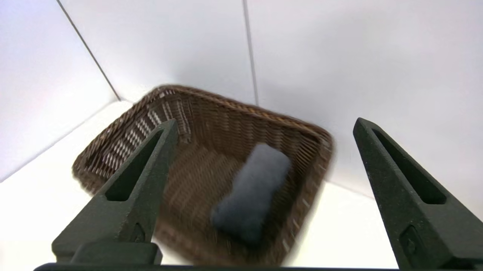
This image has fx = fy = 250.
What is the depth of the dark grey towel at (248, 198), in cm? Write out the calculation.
True size ~ 12.1 cm
Edges: (231, 235), (273, 148)
Apparent size = sqrt((273 - 231)**2 + (235 - 148)**2) = 97 px
Depth = focal length * true size / apparent size = 250 * 12.1 / 97 = 31.2 cm
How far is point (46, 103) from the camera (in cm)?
47.4
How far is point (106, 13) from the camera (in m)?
0.401
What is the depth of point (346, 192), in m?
0.357
